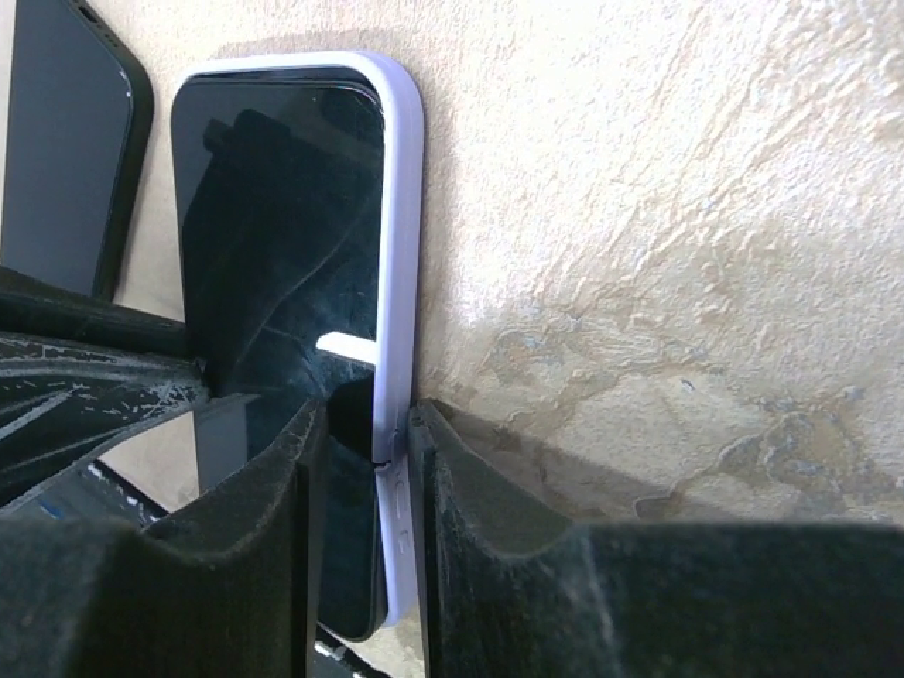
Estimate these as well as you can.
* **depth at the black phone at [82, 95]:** 7.7 inches.
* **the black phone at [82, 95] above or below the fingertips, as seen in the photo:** Above.
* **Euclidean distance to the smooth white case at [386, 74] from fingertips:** 3.0 inches.
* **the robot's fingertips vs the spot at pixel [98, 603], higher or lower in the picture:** Higher.
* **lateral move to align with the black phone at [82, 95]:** Left 3.6 inches.
